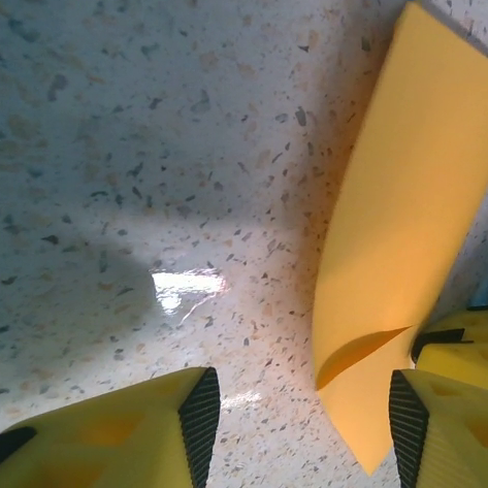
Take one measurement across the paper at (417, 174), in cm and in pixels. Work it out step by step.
True size ≈ 14.4 cm
Edges: (327, 412), (467, 44)
Size in the image = sqrt((467 - 327)^2 + (412 - 44)^2) = 394 px
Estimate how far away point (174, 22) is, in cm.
7.7
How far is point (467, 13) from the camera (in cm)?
12.3
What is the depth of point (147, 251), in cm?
9.3
